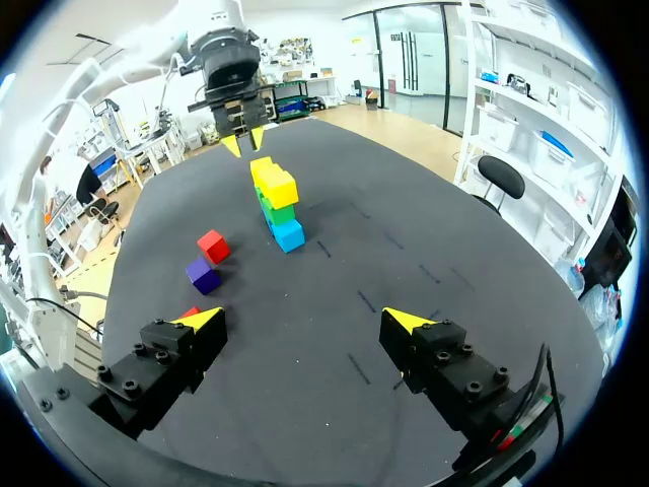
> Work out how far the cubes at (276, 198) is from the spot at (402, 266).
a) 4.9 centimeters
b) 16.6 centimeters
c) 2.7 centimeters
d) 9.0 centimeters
b) 16.6 centimeters
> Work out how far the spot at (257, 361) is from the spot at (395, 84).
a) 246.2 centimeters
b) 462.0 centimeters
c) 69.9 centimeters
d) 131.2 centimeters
b) 462.0 centimeters
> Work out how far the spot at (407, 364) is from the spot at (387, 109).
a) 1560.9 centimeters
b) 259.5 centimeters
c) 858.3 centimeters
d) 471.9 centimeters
d) 471.9 centimeters
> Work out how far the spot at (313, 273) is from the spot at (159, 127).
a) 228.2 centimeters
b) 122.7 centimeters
a) 228.2 centimeters
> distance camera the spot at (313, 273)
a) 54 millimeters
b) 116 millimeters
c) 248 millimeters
c) 248 millimeters
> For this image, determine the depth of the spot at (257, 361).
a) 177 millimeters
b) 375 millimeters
a) 177 millimeters
